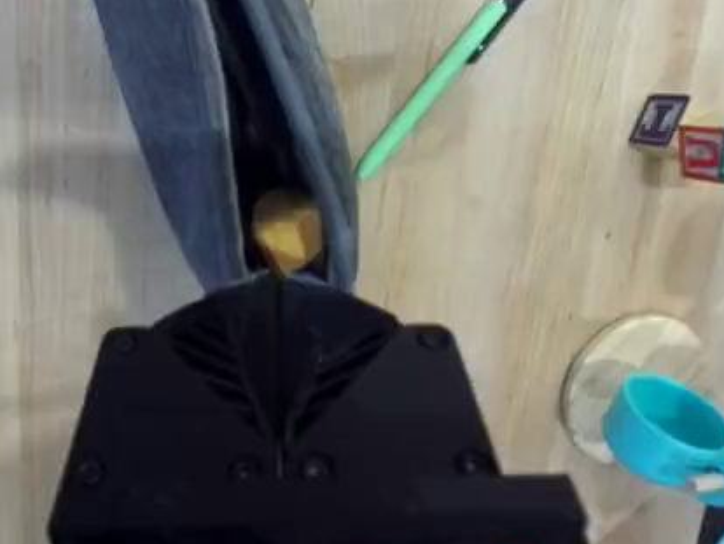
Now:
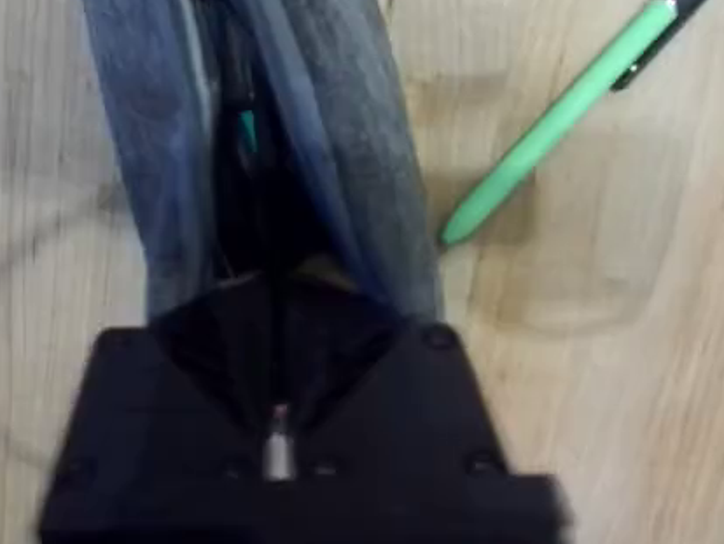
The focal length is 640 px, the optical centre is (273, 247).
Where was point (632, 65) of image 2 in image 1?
[479, 45]
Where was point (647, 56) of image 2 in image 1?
[489, 39]
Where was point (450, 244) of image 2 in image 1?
[363, 179]
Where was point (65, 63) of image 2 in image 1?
[66, 55]
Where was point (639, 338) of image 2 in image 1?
[494, 240]
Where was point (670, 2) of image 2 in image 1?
[501, 1]
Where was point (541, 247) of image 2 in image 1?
[425, 179]
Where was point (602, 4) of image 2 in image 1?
[457, 2]
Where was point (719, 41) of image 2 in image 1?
[534, 26]
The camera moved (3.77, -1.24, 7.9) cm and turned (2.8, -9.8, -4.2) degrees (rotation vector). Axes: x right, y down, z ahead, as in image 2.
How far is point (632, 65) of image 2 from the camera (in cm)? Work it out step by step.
Same point in image 1: (479, 45)
Lens distortion: small
With the camera's turn undone = (479, 45) rotated by (-2.8, 9.8, 4.2) degrees = (619, 86)
Parallax in y = 86 - 65 = 21 px
Pixels from centre = 86 - 247 = -161 px
Depth = (focal length * move down - pixels from centre * move ahead) / parallax = (640 * (-1.24) - (-161) * 7.9) / 21 = (-793.6 - (-1271.9)) / 21 = 478.3 / 21 = 22.8 cm
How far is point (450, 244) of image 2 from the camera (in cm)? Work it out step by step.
Same point in image 1: (363, 179)
Lens distortion: small
With the camera's turn undone = (363, 179) rotated by (-2.8, 9.8, 4.2) degrees = (482, 220)
Parallax in x = 482 - 450 = 32 px
Pixels from centre = 482 - 273 = 209 px
Depth = (focal length * move right - pixels from centre * move ahead) / parallax = (640 * 3.77 - 209 * 7.9) / 32 = (2412.8 - 1651.1) / 32 = 761.7 / 32 = 23.8 cm
